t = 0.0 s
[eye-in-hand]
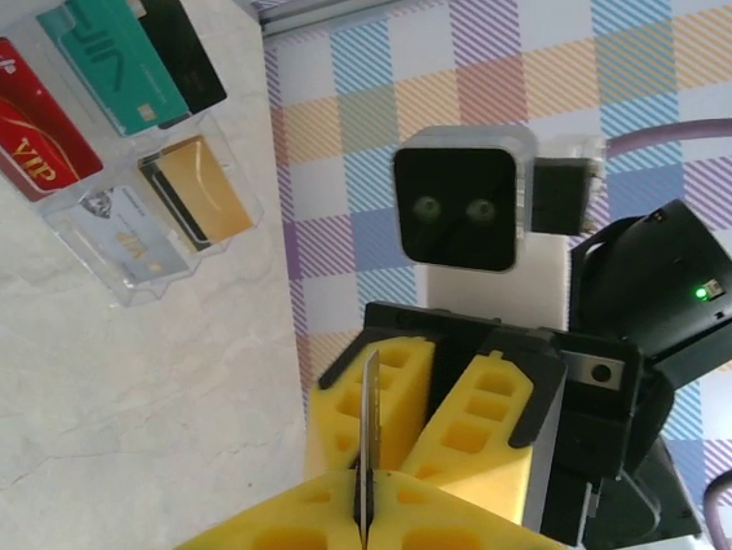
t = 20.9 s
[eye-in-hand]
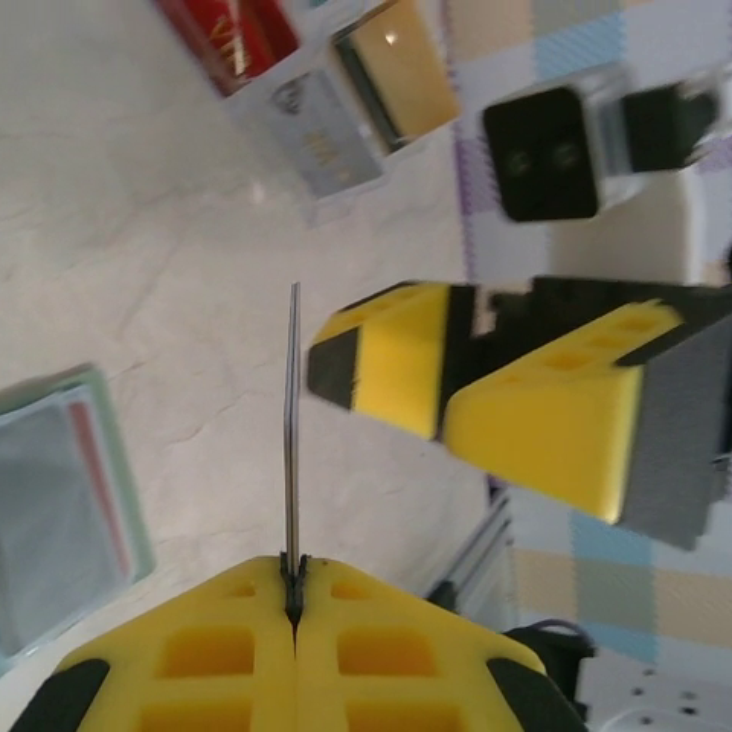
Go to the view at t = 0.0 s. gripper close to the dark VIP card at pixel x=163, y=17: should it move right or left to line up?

Left

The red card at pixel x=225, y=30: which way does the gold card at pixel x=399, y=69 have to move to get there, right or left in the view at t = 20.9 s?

Left

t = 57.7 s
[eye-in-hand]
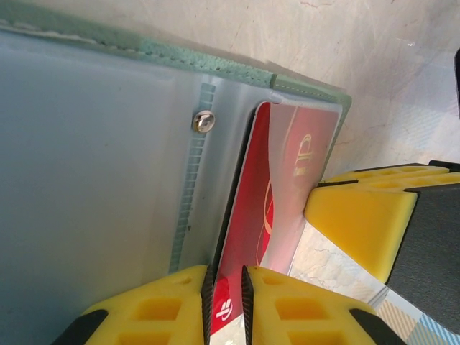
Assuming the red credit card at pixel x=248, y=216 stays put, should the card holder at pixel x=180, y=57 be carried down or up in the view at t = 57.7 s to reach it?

Down

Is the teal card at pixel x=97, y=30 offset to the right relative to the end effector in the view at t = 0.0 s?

No

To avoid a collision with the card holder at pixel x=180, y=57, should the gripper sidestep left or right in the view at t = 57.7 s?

Right

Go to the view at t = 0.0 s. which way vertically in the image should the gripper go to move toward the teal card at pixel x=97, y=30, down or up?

Up

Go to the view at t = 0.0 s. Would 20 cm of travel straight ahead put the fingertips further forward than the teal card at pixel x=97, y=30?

No

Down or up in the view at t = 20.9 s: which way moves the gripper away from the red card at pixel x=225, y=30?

Down

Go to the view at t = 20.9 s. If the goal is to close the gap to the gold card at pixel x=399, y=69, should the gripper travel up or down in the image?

Up

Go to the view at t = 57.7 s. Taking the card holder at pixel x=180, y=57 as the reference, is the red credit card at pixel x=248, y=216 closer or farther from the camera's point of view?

Farther

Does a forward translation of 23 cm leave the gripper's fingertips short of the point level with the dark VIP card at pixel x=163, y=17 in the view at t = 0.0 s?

Yes

